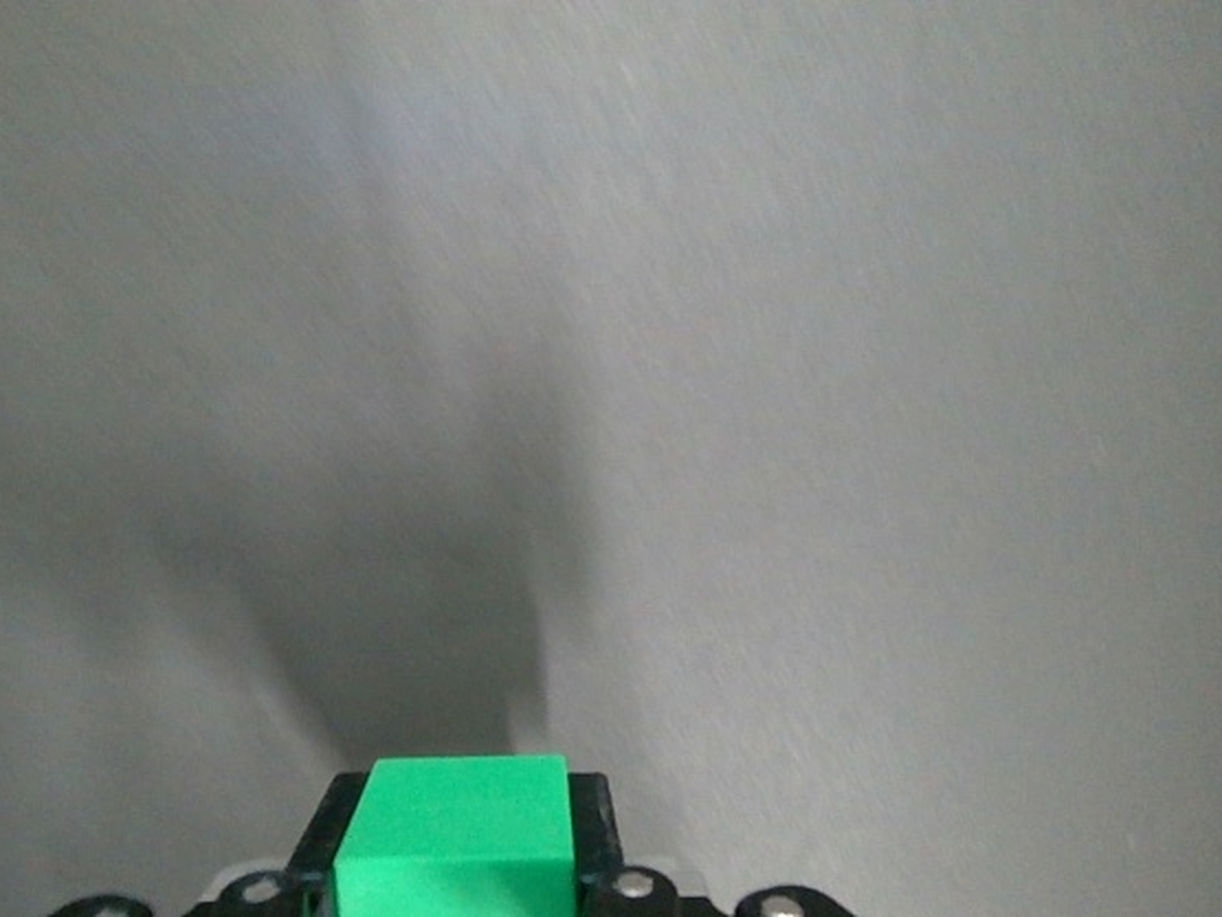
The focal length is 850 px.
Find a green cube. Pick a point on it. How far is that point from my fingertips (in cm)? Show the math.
Where the fingertips would meet: at (472, 859), depth ≈ 16.4 cm
Green cube: at (458, 885), depth ≈ 11.9 cm
Forward = object depth − fingertip depth = 11.9 − 16.4 = -4.5 cm
Right of the fingertips ≈ 0.1 cm
Down from the fingertips ≈ -1.4 cm
Distance = √(forward² + right² + down²) = √((-4.5)² + 0.1² + (-1.4)²) = 4.7 cm
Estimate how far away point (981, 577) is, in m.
0.18
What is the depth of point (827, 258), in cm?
16.2
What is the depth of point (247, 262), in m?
0.16
